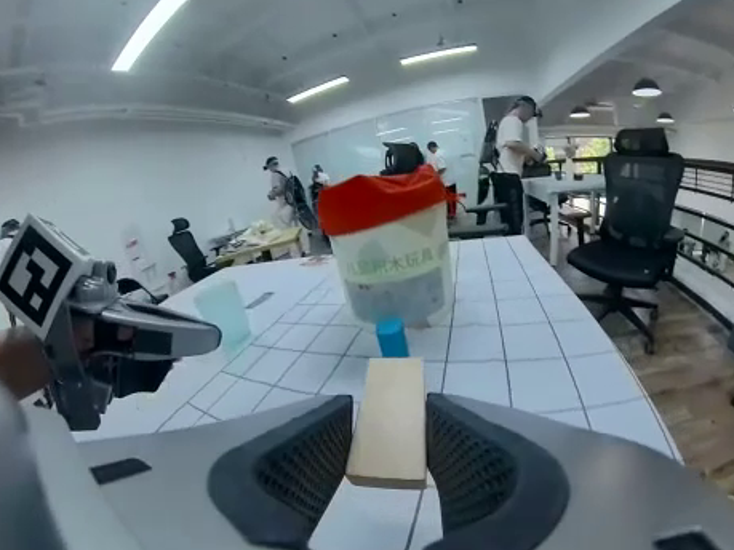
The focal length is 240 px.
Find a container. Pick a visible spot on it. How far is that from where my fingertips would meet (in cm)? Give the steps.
Where the fingertips would meet: pixel (377, 390), depth ≈ 10.7 cm
Container: pixel (386, 227), depth ≈ 27.7 cm
Forward = object depth - fingertip depth = 27.7 - 10.7 = 17.0 cm
Right of the fingertips ≈ 0.0 cm
Down from the fingertips ≈ -11.0 cm
Distance = √(forward² + right² + down²) = √(17.0² + 0.0² + (-11.0)²) = 20.2 cm
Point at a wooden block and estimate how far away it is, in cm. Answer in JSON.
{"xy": [389, 440], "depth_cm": 10.0}
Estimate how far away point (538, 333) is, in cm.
27.4
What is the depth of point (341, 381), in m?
0.267
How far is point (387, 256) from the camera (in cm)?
29.2
